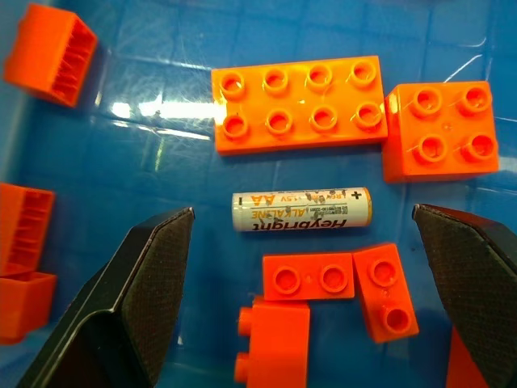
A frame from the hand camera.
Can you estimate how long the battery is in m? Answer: 0.046
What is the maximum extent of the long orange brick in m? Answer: 0.061
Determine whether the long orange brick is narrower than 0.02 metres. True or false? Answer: False.
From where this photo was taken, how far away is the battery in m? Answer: 0.105
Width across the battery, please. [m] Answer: 0.013
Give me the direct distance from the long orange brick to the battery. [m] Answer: 0.038
